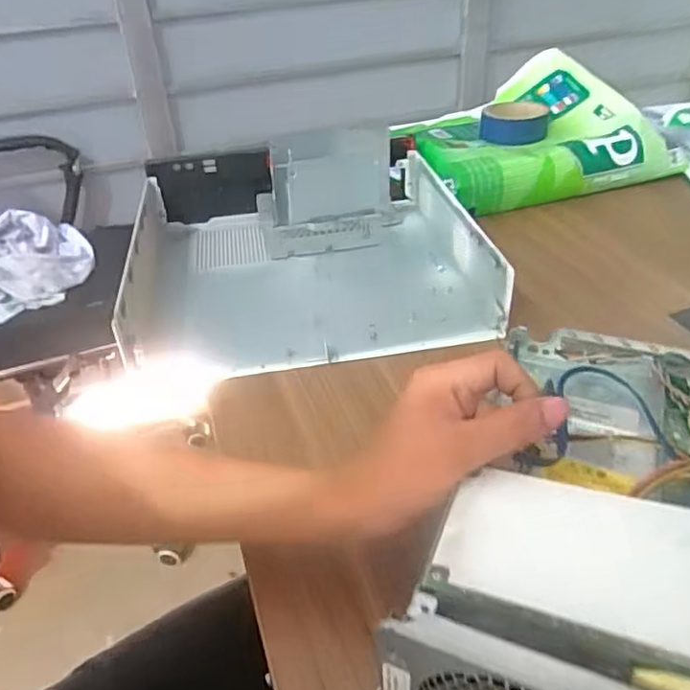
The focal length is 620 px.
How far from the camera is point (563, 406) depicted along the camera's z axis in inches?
12.55

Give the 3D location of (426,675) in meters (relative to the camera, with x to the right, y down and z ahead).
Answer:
(0.035, 0.140, 0.263)

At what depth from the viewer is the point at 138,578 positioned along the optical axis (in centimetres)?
115.2

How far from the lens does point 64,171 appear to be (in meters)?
1.21

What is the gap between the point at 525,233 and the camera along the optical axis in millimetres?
701

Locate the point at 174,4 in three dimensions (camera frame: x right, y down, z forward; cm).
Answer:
(-32.0, -64.2, 116.8)

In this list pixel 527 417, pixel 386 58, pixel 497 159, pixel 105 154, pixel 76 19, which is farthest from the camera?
pixel 386 58

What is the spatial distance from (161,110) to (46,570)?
0.91 m

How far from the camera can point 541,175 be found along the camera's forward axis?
74.9 cm

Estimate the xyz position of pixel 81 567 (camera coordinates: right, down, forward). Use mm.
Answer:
(-494, 418, 1164)

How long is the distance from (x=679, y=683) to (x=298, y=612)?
0.634 feet

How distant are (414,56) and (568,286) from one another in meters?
1.00

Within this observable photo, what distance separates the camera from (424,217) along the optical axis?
2.481ft

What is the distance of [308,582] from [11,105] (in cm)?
111.6

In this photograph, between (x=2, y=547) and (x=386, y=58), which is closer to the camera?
(x=2, y=547)

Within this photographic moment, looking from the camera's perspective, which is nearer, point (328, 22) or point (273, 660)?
point (273, 660)

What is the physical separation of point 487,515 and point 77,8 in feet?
3.86

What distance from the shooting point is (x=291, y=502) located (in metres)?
0.33

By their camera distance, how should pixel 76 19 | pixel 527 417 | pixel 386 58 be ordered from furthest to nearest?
pixel 386 58 → pixel 76 19 → pixel 527 417

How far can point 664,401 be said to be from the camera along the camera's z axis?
1.524 ft

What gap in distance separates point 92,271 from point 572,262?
86.5 centimetres

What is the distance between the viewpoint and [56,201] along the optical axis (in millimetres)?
1241

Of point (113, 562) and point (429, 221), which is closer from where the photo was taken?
point (429, 221)
